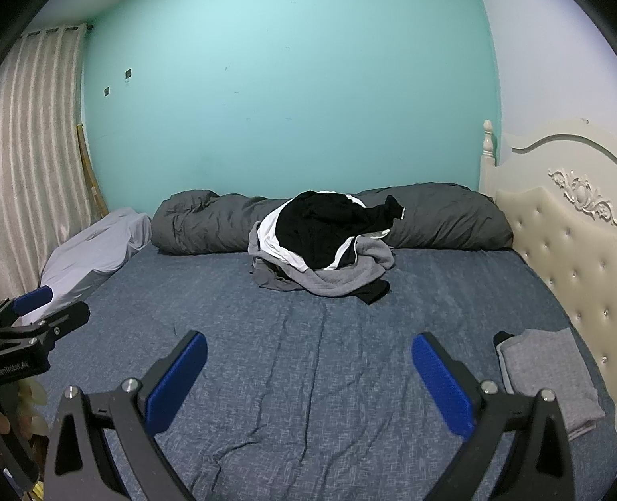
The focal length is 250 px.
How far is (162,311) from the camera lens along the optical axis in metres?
0.762

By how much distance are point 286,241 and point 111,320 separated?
0.777 m

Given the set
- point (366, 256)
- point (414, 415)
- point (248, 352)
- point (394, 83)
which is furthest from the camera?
point (394, 83)

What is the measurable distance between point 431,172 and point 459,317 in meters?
0.843

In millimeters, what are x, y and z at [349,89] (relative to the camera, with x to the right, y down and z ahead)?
(200, -810, 1031)

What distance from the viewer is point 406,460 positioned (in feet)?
1.023

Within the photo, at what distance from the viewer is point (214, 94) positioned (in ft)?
3.660

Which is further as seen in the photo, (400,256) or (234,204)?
(234,204)

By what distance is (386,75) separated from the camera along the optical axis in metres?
0.955

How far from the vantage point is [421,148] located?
1.108m

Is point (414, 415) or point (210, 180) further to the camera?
point (210, 180)

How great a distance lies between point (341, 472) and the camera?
12.56 inches

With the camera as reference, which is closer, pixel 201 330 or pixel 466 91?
pixel 201 330

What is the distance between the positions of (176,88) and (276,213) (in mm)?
1080

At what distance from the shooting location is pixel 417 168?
3.813 feet

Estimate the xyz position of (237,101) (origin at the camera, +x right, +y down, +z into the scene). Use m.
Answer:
(-0.385, -0.819, 1.129)

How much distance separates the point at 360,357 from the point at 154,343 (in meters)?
0.627

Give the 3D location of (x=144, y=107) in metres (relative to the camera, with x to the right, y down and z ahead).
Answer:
(-1.089, -0.975, 1.163)

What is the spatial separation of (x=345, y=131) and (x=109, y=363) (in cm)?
140.5

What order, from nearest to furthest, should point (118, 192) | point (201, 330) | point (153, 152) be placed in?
point (201, 330)
point (153, 152)
point (118, 192)

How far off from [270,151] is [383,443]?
132.4 centimetres

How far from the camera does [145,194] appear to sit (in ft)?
4.813

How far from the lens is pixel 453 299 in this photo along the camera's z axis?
2.277ft
